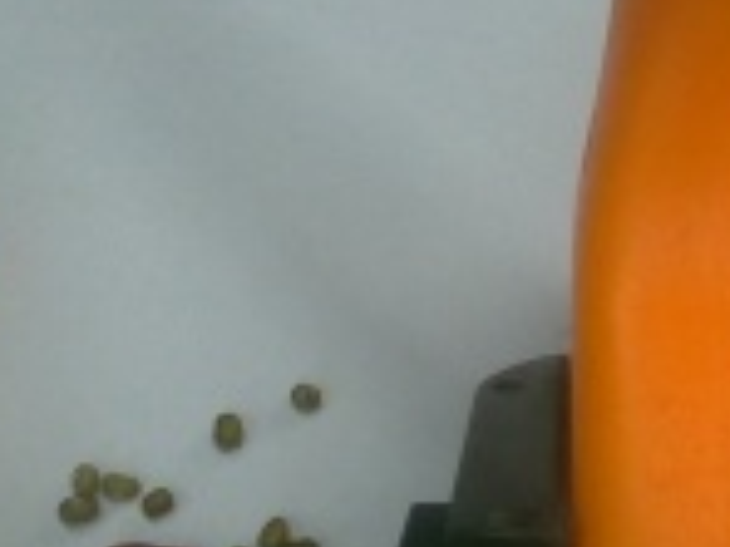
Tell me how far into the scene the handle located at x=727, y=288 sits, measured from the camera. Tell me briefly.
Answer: The distance between the lens and the handle located at x=727, y=288 is 8.4 cm.
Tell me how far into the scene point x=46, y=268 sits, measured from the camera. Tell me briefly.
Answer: The distance between the lens and point x=46, y=268 is 18.1 cm.
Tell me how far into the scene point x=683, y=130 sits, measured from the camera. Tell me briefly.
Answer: The distance between the lens and point x=683, y=130 is 9.0 cm.
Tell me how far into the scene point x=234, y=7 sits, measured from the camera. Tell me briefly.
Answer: The distance between the lens and point x=234, y=7 is 20.2 cm.
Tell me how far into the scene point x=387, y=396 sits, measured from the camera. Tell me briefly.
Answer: The distance between the lens and point x=387, y=396 is 16.4 cm.
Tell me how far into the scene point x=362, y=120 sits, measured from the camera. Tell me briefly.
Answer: The distance between the lens and point x=362, y=120 is 18.8 cm.
